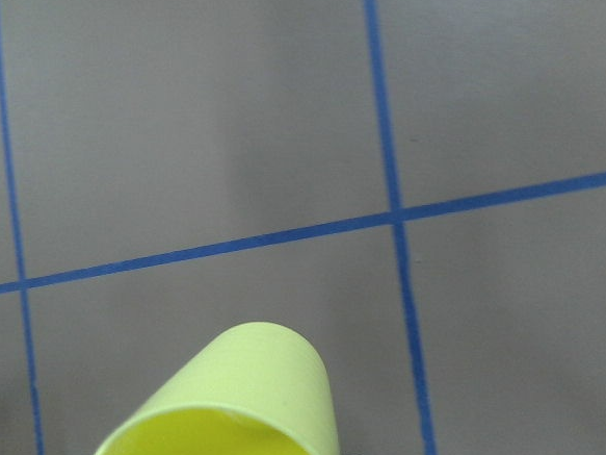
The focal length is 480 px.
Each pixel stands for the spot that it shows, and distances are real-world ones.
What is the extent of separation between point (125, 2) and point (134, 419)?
442 millimetres

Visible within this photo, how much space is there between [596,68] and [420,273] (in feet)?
0.627

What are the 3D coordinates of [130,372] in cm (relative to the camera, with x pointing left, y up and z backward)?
(16.5, -13.9, -45.9)

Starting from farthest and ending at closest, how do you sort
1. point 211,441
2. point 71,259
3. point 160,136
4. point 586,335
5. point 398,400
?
point 71,259, point 160,136, point 398,400, point 586,335, point 211,441

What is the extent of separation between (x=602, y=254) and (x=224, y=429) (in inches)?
11.39

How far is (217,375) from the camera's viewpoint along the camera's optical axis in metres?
0.143

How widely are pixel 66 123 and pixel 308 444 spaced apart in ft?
1.521

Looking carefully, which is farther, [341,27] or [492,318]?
[341,27]

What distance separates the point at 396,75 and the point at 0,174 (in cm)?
42.6

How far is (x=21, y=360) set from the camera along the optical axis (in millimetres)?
501

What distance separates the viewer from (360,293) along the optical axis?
0.391 meters

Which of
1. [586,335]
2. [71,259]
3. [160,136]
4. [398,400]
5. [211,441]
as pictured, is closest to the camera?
[211,441]

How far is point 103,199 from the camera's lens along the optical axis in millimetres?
470

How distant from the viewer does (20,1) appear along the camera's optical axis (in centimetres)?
50.6

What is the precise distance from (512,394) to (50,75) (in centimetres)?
52.0

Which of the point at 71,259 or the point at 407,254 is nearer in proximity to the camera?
the point at 407,254

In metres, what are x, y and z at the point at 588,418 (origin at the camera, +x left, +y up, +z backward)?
(-0.201, -0.134, -0.339)

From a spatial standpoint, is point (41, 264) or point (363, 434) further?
point (41, 264)

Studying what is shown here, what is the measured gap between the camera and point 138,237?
0.457m

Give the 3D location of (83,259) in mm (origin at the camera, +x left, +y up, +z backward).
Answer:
(219, -32, -477)

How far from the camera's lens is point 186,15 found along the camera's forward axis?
1.450 ft

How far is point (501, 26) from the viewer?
0.358m

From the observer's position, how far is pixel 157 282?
450mm
